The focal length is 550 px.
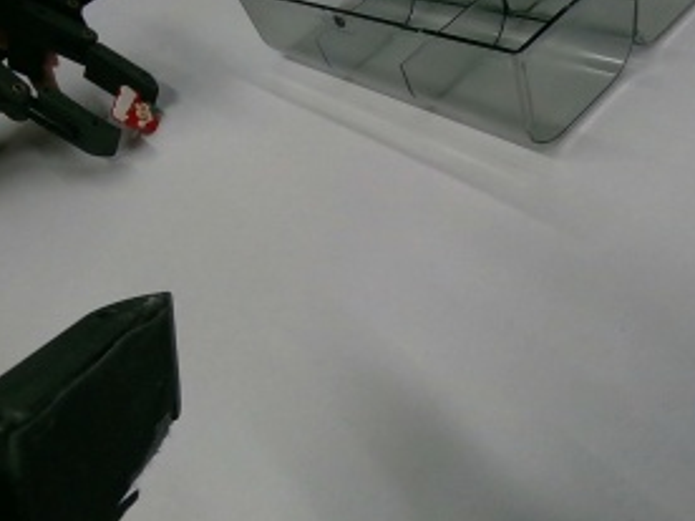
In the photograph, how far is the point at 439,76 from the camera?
203 millimetres

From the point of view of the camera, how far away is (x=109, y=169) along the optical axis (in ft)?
1.03

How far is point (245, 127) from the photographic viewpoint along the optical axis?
286mm

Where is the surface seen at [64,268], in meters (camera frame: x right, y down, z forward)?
(-0.136, 0.004, 0.271)

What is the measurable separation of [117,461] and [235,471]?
0.336 ft

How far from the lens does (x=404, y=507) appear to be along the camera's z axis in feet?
0.46

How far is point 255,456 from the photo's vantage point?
0.544ft

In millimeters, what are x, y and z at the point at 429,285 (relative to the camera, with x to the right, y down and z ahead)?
(27, 8, 179)

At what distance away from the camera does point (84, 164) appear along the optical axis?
1.085ft

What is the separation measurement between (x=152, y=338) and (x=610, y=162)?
0.526 ft

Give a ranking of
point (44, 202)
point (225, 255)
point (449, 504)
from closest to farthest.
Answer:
point (449, 504), point (225, 255), point (44, 202)

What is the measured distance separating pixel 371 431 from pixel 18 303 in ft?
0.66

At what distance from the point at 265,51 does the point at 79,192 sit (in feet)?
0.44

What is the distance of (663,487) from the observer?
11.8cm

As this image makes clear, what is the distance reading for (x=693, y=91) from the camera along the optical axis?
0.604 feet

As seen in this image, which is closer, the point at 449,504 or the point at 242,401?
the point at 449,504

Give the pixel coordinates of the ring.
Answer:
(137, 112)

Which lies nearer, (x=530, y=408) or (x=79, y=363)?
(x=79, y=363)
